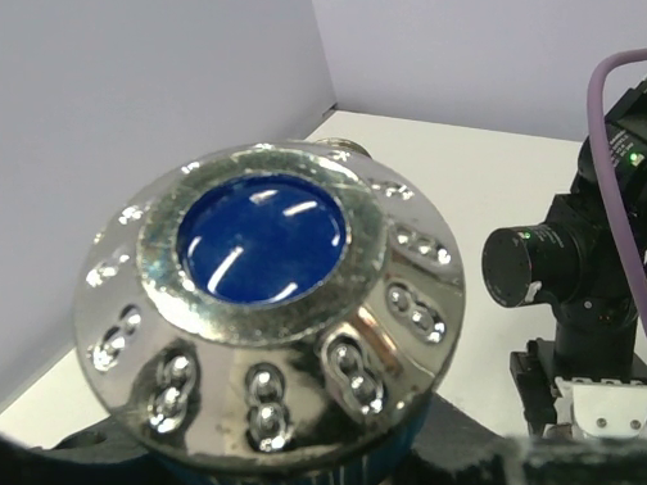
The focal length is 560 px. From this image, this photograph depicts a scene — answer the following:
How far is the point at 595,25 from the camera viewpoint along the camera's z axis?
767 mm

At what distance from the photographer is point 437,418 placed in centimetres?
8.3

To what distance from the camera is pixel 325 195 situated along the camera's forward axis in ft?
0.238

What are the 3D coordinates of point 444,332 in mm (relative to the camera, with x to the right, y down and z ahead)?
(14, 11, 66)

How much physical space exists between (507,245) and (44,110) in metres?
0.605

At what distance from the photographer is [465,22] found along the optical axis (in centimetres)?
88.5

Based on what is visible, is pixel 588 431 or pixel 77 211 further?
pixel 77 211

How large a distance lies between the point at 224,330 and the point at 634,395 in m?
0.374

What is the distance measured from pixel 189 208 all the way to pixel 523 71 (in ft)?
2.962

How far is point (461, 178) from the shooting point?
83.4 centimetres

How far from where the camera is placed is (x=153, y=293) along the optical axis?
67mm

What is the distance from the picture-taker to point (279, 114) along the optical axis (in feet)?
3.446

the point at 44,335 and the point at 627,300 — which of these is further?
the point at 44,335

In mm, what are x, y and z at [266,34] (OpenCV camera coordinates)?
(-98, -358, 977)

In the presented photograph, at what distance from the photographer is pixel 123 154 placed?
811 mm

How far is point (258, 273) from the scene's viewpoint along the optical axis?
67 mm

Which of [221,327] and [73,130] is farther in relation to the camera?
[73,130]

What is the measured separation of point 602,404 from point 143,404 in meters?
0.368

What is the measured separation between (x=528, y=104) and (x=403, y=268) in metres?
0.922

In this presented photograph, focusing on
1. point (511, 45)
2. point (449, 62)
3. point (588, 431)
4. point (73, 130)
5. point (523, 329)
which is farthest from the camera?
point (449, 62)

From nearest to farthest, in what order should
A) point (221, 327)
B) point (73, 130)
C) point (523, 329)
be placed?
1. point (221, 327)
2. point (523, 329)
3. point (73, 130)

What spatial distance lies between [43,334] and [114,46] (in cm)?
40.7

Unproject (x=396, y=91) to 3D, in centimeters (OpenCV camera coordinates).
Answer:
(13.6, -28.2, 106.1)
